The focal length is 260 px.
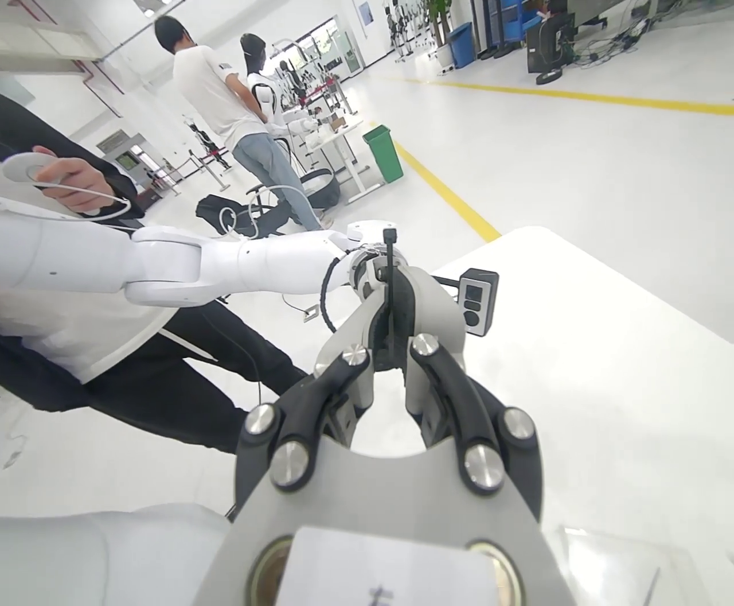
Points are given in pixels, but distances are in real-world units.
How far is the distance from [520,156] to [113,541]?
103.76 inches

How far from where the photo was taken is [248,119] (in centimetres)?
192.2

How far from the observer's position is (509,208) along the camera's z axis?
5.730ft

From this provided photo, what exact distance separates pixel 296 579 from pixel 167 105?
767.9cm

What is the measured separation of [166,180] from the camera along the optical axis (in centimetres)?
521.2

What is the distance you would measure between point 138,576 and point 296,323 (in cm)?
168.7

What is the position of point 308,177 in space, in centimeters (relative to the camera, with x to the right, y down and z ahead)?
(-90.7, -120.0, 287.3)

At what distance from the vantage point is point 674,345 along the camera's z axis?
354mm

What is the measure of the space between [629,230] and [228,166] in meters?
6.448

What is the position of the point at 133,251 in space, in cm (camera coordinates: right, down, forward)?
(-36.8, -4.6, 36.8)

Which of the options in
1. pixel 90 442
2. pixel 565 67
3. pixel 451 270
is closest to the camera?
pixel 451 270

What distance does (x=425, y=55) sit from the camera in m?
5.714

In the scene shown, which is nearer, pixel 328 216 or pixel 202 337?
pixel 202 337

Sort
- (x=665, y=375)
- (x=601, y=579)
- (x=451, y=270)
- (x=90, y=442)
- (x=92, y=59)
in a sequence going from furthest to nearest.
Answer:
(x=92, y=59) > (x=90, y=442) > (x=451, y=270) > (x=665, y=375) > (x=601, y=579)

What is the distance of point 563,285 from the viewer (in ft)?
1.564

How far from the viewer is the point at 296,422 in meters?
0.068

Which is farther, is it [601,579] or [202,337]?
[202,337]

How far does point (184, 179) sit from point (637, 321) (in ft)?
24.551

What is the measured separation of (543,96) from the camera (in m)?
2.619

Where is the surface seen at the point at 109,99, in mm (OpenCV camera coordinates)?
(-5221, -3427, 4734)

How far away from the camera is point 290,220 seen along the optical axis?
9.961 feet

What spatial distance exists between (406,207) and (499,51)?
399.9 cm
